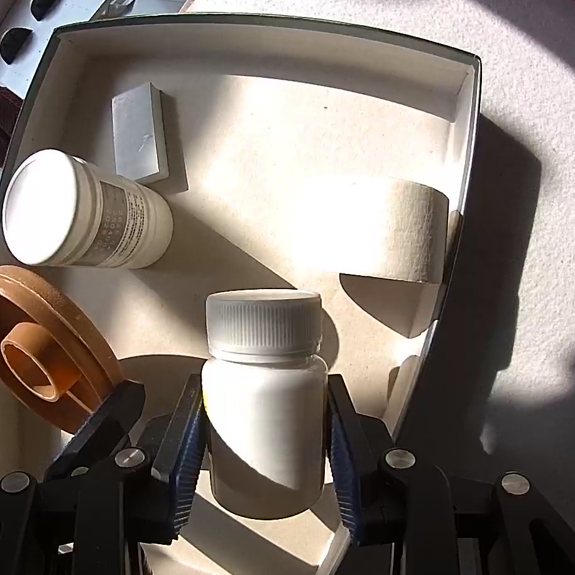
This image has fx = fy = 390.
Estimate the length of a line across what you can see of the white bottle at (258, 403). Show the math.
Physical size ≈ 3.3 cm
Edge pixels: (204, 403), (326, 405)
Size in the image = sqrt((326 - 204)^2 + (405 - 403)^2) = 122 px
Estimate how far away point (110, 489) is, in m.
0.07
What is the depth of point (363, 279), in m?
0.16
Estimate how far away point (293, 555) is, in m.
0.17
